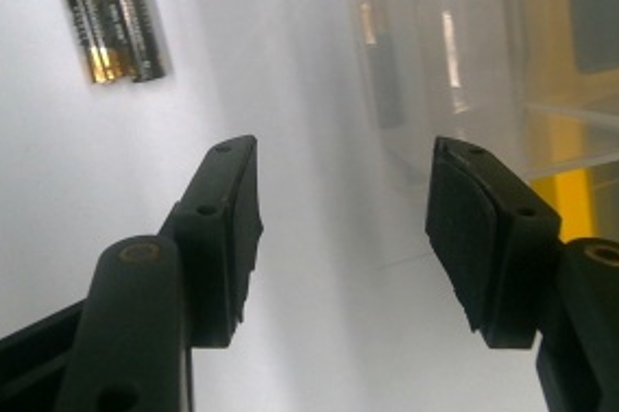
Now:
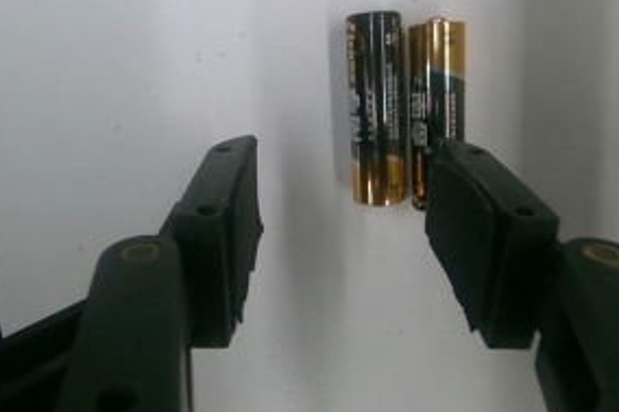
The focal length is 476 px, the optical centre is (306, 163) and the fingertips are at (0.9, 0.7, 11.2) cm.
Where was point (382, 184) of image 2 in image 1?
[102, 68]
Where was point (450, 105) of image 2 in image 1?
[128, 9]
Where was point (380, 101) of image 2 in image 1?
[86, 13]
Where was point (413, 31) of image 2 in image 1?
out of view
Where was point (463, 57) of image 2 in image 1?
out of view
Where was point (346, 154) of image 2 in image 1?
[78, 55]
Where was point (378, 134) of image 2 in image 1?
[91, 35]
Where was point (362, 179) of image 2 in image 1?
[91, 68]
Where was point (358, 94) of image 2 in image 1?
[72, 11]
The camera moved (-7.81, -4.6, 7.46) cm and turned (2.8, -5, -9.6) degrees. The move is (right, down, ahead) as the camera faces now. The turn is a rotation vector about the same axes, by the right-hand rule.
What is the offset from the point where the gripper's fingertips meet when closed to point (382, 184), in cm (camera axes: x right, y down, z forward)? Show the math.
In image 1: (102, 68)
Lens distortion: small
Corrected for the turn = (102, 68) rotated by (-2.8, 5, 9.6) degrees = (167, 67)
Parallax in x = 167 - 382 = -215 px
Pixels from centre = 167 - 306 = -139 px
Depth = (focal length * move right - pixels from centre * move ahead) / parallax = (476 * (-7.81) - (-139) * 7.46) / (-215) = (-3717.56 - (-1036.94)) / (-215) = -2680.62 / (-215) = 12.5 cm
Right of the camera = (x - centre x) * depth / focal length = (382 - 306) * 12.5 / 476 = 2.0 cm
Down from the camera = (y - centre y) * depth / focal length = (184 - 163) * 12.5 / 476 = 0.6 cm
From the fingertips = (right, down, depth) - fingertips = (2.0, 0.6, 12.5) - (0.9, 0.7, 11.2) = (1.1, -0.1, 1.3) cm
Between the fingers? maybe
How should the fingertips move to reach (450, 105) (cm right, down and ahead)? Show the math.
In image 1: (128, 9)
Lens distortion: small
Corrected for the turn = (128, 9) rotated by (-2.8, 5, 9.6) degrees = (201, 15)
Parallax in x = 201 - 450 = -249 px
Pixels from centre = 201 - 306 = -105 px
Depth = (focal length * move right - pixels from centre * move ahead) / parallax = (476 * (-7.81) - (-105) * 7.46) / (-249) = (-3717.56 - (-783.3)) / (-249) = -2934.26 / (-249) = 11.8 cm
Right of the camera = (x - centre x) * depth / focal length = (450 - 306) * 11.8 / 476 = 3.6 cm
Down from the camera = (y - centre y) * depth / focal length = (105 - 163) * 11.8 / 476 = -1.4 cm
From the fingertips = (right, down, depth) - fingertips = (3.6, -1.4, 11.8) - (0.9, 0.7, 11.2) = (2.7, -2.1, 0.6) cm
Between the fingers? no
